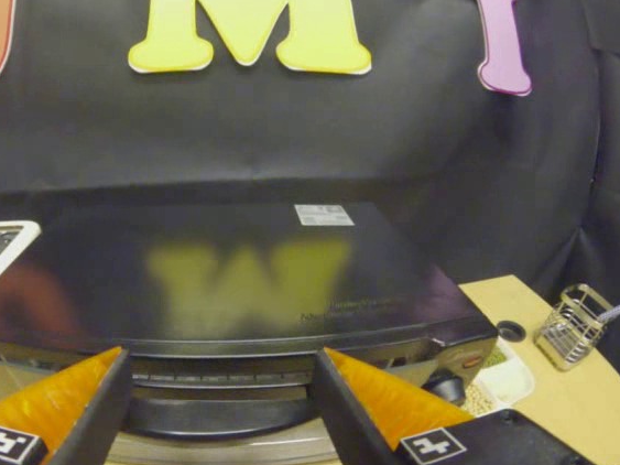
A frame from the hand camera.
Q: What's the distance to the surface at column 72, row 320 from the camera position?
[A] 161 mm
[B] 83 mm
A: A
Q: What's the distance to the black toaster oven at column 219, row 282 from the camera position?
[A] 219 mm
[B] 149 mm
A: A
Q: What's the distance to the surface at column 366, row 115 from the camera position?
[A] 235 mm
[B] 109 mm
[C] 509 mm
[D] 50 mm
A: C
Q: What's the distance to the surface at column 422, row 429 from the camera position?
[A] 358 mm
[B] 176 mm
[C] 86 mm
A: C
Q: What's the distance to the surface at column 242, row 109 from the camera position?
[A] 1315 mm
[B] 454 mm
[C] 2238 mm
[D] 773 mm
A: B
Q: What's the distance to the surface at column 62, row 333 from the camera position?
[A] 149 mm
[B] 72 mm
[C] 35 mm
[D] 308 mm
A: A
